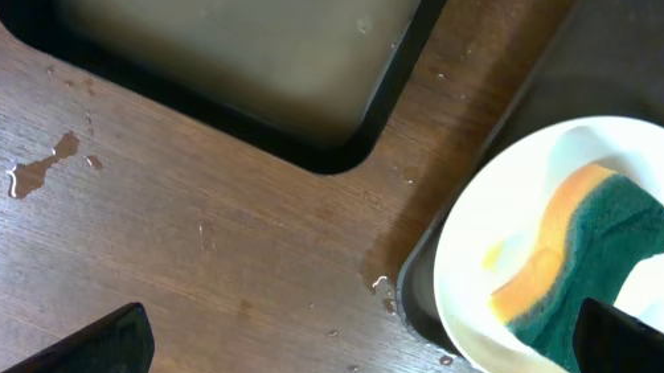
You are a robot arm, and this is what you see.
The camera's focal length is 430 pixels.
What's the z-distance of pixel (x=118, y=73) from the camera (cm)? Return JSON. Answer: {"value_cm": 23.9}
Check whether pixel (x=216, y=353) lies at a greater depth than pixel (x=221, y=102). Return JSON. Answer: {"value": true}
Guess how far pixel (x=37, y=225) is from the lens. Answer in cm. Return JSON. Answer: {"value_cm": 27.4}
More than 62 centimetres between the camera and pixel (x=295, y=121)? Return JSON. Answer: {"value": false}
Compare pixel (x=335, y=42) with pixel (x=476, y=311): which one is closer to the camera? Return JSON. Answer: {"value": "pixel (x=335, y=42)"}
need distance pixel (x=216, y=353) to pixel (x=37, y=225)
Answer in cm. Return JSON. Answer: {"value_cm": 13.7}
